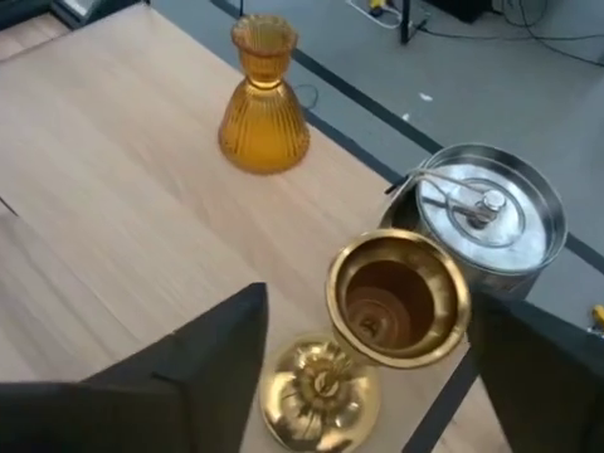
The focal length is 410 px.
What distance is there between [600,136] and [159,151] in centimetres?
207.7

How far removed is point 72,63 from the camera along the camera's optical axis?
0.343m

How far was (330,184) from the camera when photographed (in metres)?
0.303

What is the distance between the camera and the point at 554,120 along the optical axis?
1.774m

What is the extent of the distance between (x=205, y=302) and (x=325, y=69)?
5.790 feet

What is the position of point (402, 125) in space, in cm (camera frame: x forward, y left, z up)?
(169.6, -42.5, 42.7)

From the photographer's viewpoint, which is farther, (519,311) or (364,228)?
(364,228)

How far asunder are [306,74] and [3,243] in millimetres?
1586

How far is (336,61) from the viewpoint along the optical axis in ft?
6.150

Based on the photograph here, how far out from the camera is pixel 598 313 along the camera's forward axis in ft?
4.217

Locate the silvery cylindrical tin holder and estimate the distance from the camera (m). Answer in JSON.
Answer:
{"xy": [490, 220], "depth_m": 0.189}

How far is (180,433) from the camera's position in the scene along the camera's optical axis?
0.059 meters

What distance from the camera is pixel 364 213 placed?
0.963ft

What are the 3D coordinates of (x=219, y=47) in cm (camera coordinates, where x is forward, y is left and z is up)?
(189.0, 37.1, 81.8)

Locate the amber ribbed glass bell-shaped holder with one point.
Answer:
(266, 97)

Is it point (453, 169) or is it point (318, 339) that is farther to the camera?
point (318, 339)

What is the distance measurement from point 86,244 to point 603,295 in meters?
1.624

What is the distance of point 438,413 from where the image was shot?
0.230m

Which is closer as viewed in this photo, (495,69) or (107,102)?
(107,102)
